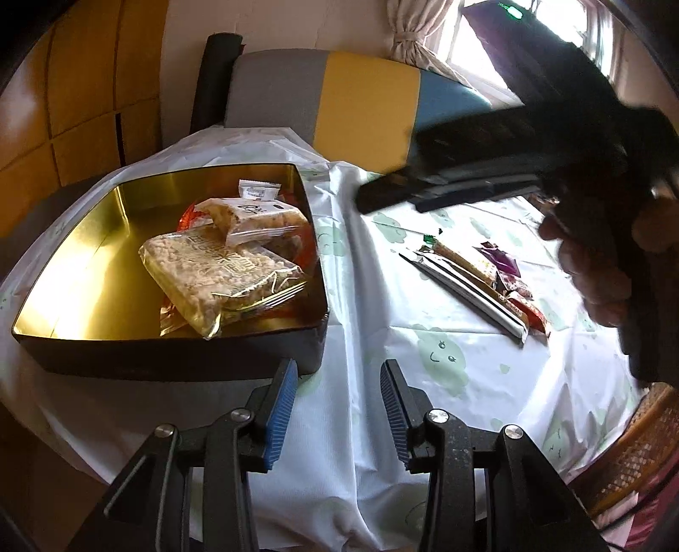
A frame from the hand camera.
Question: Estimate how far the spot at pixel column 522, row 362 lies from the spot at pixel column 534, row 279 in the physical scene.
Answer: Approx. 214 mm

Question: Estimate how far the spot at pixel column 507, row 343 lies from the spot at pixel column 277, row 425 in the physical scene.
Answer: Approx. 237 mm

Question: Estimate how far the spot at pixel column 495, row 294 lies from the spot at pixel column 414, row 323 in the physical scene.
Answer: Approx. 119 mm

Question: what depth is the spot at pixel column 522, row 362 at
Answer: Approx. 204 mm

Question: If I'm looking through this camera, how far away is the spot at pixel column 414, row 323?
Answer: Approx. 214 mm

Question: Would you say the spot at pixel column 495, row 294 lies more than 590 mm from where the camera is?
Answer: No

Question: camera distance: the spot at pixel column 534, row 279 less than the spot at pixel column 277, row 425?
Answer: No

